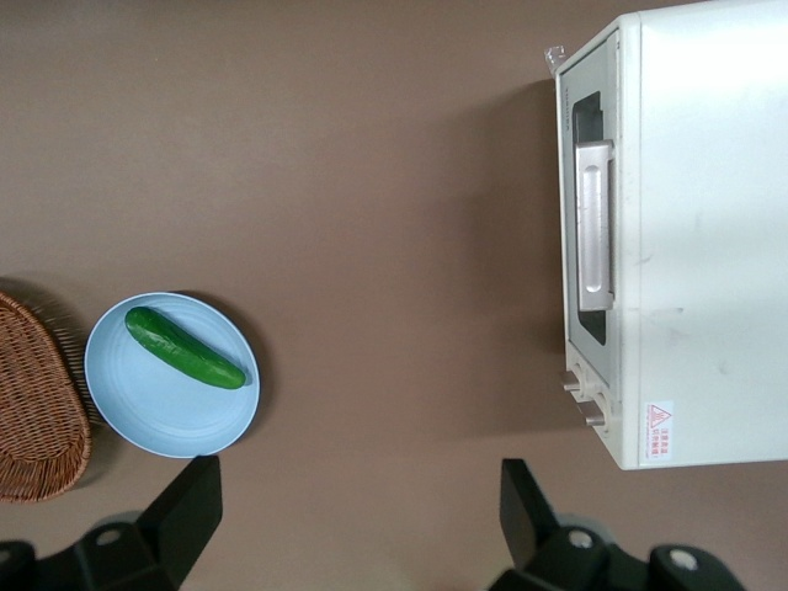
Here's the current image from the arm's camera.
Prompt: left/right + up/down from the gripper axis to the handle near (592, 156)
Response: 15.5 centimetres right / 13.1 centimetres up.

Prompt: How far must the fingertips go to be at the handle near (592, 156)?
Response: About 30.0 centimetres.

